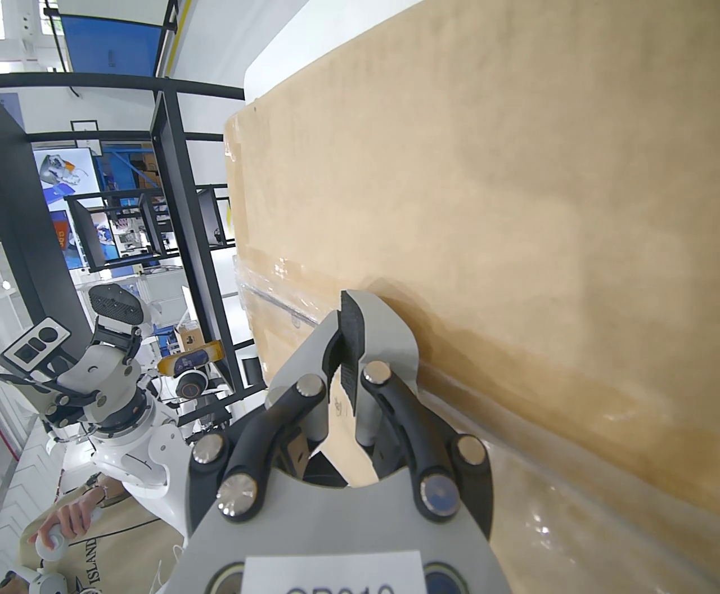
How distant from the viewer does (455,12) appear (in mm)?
71

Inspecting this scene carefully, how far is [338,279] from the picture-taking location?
0.150 meters

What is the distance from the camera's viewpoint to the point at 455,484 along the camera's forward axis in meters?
0.060

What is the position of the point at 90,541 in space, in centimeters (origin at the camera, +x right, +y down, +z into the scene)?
(-58.7, 54.3, 55.3)

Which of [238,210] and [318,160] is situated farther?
[238,210]

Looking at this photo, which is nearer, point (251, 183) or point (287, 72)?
point (251, 183)

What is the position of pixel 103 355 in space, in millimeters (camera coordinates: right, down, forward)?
(-248, 55, 264)

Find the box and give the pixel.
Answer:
(477, 196)

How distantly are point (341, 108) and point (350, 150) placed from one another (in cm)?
1.8

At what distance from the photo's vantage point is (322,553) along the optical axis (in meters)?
0.052

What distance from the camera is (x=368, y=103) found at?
0.338ft

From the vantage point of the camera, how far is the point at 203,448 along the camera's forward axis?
0.065 m

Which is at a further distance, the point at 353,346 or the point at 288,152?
the point at 288,152

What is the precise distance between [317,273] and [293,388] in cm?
9.1

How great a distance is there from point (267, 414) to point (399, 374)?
1.61 inches

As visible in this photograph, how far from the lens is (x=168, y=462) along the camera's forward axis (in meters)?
0.344

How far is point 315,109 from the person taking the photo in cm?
12.5

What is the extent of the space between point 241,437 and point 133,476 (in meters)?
0.401
